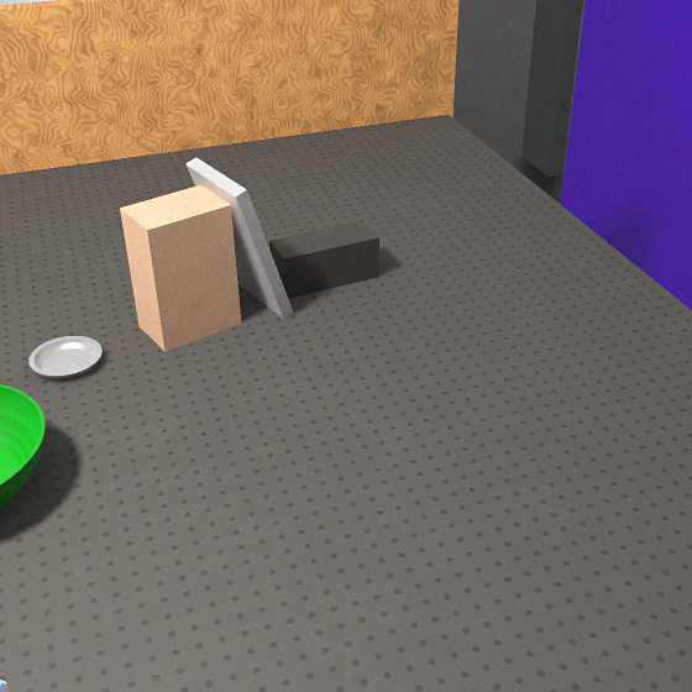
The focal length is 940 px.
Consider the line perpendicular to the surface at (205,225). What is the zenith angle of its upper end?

90 degrees

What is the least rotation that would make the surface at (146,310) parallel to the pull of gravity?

0 degrees

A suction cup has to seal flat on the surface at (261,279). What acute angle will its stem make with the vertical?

74 degrees

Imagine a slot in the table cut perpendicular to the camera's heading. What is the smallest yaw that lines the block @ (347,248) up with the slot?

24 degrees

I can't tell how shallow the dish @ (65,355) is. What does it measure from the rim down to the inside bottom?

0.006 m

